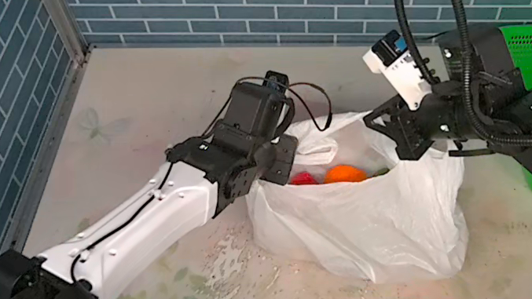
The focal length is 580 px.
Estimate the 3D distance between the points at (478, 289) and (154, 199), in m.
0.569
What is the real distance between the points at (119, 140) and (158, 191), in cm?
58.1
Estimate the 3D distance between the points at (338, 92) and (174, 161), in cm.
60.2
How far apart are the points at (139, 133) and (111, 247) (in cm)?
62.7
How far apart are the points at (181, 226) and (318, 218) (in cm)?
32.2
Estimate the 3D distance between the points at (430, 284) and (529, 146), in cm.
42.9
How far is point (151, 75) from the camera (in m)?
1.199
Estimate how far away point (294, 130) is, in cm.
81.0
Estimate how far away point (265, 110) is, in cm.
68.2
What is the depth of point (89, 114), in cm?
112.8
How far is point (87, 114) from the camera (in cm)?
112.8
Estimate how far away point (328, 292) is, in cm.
90.2
